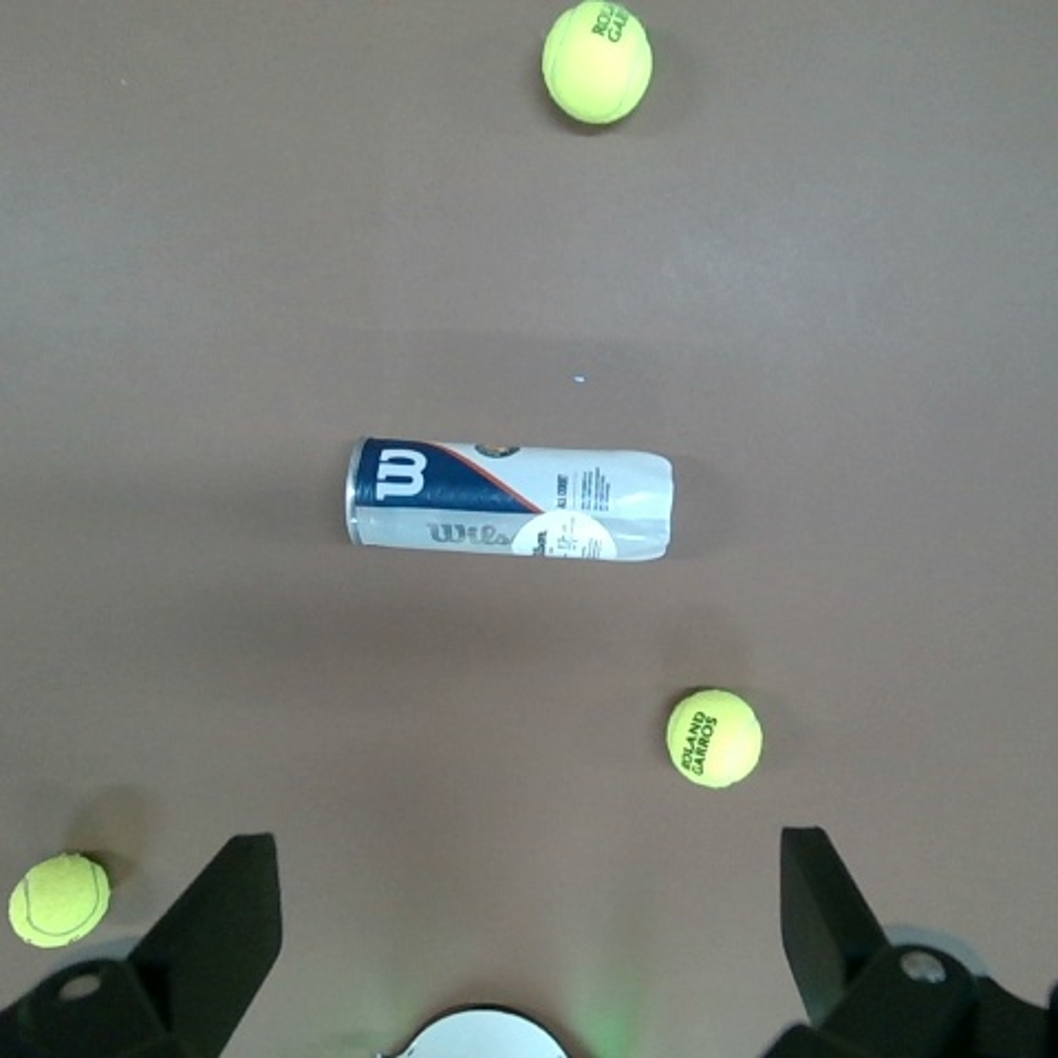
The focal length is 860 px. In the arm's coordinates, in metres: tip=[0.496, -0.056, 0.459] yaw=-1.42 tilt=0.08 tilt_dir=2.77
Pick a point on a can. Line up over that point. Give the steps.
Can: at (417, 494)
Going straight down, the gripper lands at: (587, 513)
Offset right in the picture ≈ -0.108 m
Offset up in the picture ≈ 0.014 m
Picture right, in the arm's axes = (cos(yaw), sin(yaw)) = (cos(-1.42), sin(-1.42)) = (0.150, -0.989)
Picture up, in the arm's axes = (-sin(yaw), cos(yaw)) = (0.989, 0.150)
Move = offset right * picture right + offset up * picture up = -0.108 * (0.150, -0.989) + 0.014 * (0.989, 0.150) = (-0.002, 0.109) m
Goal = tip + move = (0.496, -0.056) + (-0.002, 0.109) = (0.494, 0.053) m
Distance to move = sqrt((-0.002)^2 + 0.109^2) = 0.109 m
Lined up to begin with (within 0.02 m)? 0.109 >= 0.02, so no
